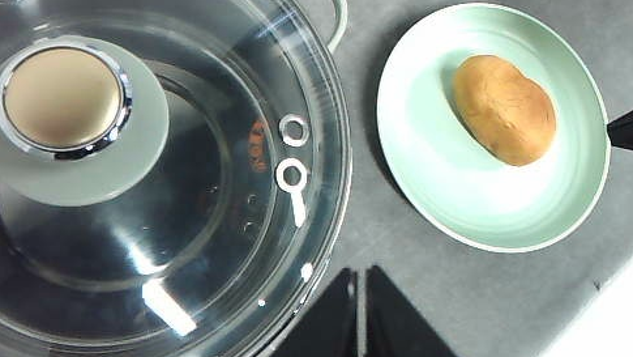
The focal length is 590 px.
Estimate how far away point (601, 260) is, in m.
0.494
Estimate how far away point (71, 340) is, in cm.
30.8
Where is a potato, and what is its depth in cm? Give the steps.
Pixel: (504, 107)
Endpoints: (460, 65), (546, 151)
Span in pixels = √((546 - 460)² + (151 - 65)²) = 122 px
Physical span ≈ 9.5 cm
Distance from the camera = focal length × physical span / span in pixels = 590 × 9.5 / 122 = 45.9 cm
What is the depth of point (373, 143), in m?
0.467
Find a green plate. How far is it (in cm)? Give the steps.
Pixel: (492, 205)
Endpoints: (435, 12), (551, 243)
Span in pixels = √((551 - 435)² + (243 - 12)²) = 258 px
Physical span ≈ 20.5 cm
Distance from the camera = focal length × physical span / span in pixels = 590 × 20.5 / 258 = 46.9 cm
